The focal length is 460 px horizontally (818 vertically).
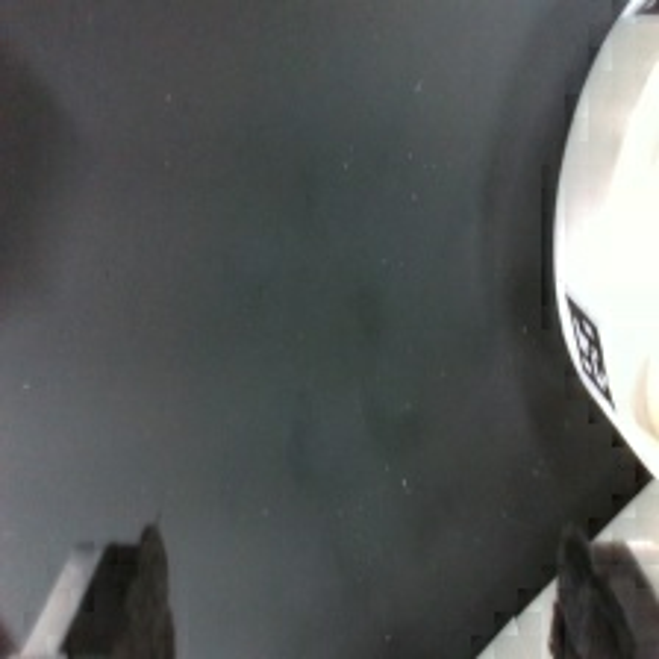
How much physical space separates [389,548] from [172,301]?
100mm

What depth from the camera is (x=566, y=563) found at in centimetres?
7.9

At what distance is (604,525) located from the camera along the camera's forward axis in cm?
19.3

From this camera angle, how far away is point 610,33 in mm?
152

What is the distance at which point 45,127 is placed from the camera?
15.0 cm

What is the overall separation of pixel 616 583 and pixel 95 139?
6.09 inches

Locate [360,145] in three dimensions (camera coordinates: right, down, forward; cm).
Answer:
(0.9, -3.4, 15.7)

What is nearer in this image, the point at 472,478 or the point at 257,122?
the point at 257,122

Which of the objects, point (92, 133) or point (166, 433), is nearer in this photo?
point (92, 133)

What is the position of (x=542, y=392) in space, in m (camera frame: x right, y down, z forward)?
(0.080, 0.015, 0.180)

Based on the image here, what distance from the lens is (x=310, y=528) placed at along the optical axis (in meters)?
0.18

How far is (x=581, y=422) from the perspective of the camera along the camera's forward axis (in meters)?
0.18

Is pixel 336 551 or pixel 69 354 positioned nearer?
pixel 69 354

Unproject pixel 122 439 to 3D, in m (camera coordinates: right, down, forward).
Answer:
(-0.078, 0.024, 0.171)

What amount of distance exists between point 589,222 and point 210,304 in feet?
0.41

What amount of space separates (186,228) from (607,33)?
0.15 m

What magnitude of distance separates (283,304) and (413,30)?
6.8 centimetres

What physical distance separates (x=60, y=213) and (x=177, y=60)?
0.162ft

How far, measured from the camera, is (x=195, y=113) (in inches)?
5.97

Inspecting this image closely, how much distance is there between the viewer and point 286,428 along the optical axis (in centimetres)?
17.5

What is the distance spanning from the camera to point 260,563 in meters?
0.18
